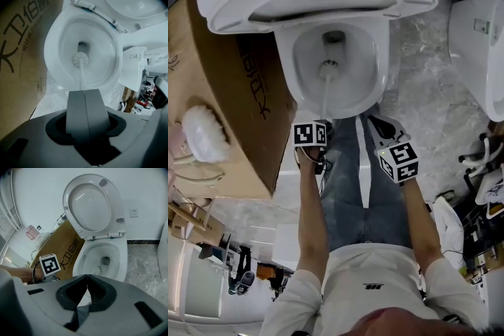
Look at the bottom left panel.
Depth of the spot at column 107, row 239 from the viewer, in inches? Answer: It's roughly 13.4 in from the lens.
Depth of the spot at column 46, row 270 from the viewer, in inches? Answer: It's roughly 5.8 in from the lens.
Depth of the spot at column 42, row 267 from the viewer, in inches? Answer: It's roughly 5.5 in from the lens.
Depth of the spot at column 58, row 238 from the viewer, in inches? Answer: It's roughly 15.4 in from the lens.
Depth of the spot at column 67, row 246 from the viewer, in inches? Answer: It's roughly 18.3 in from the lens.
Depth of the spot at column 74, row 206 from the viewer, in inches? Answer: It's roughly 9.8 in from the lens.
